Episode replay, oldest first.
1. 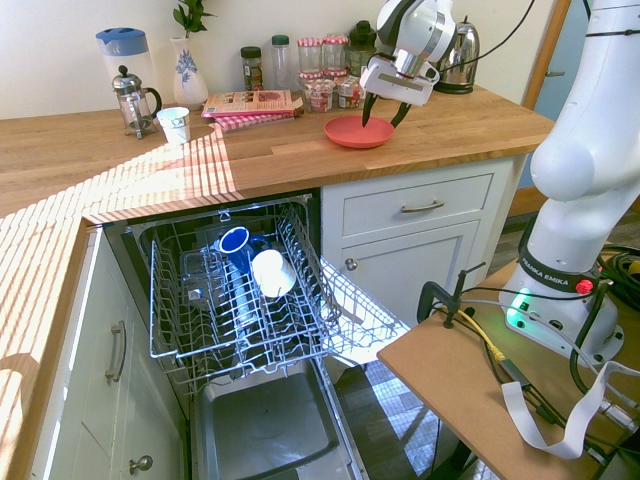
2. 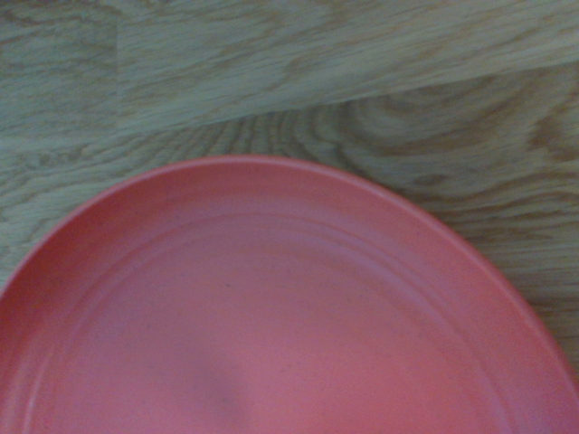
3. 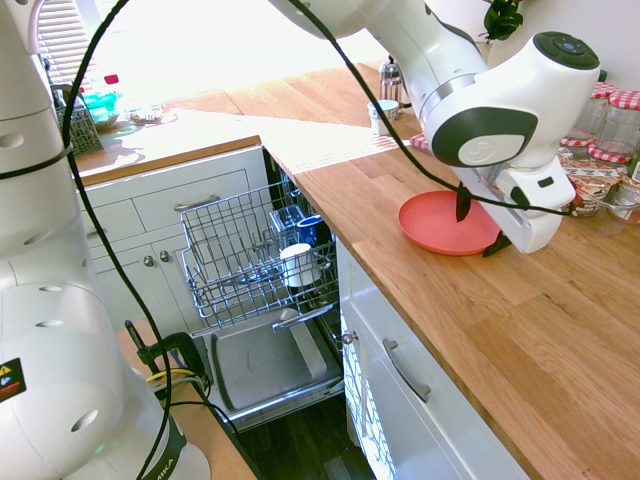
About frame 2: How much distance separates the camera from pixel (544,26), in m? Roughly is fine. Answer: Around 0.17 meters.
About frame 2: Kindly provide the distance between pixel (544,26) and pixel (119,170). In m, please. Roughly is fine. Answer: I'd say 0.15 meters.
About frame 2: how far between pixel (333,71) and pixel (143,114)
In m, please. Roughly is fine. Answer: The distance is about 0.07 meters.
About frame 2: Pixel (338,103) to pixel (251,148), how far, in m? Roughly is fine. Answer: Straight line: 0.03 meters.
